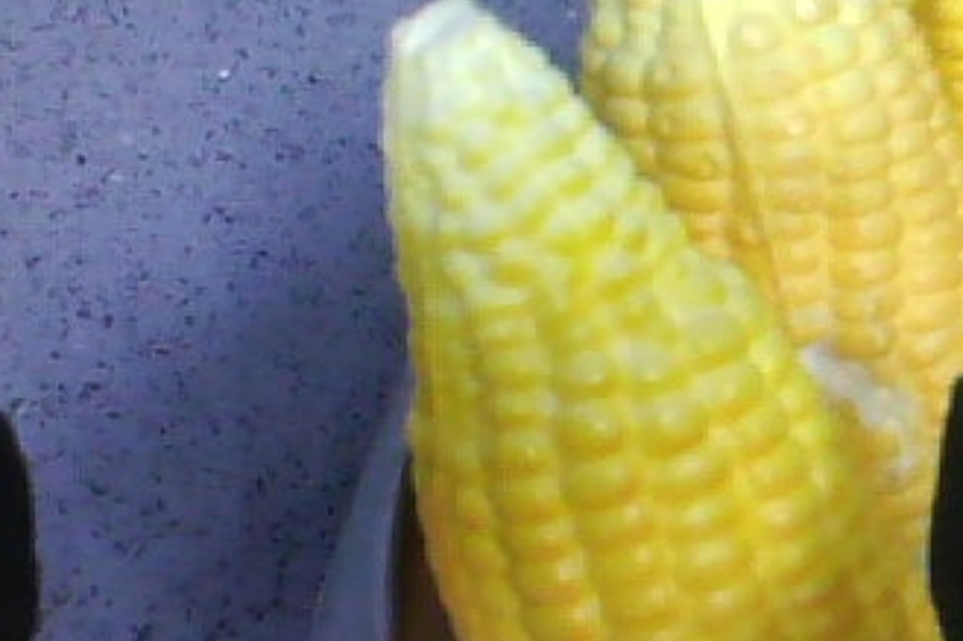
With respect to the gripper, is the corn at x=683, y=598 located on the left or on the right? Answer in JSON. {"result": "right"}
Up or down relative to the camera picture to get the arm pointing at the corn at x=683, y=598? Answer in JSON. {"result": "down"}
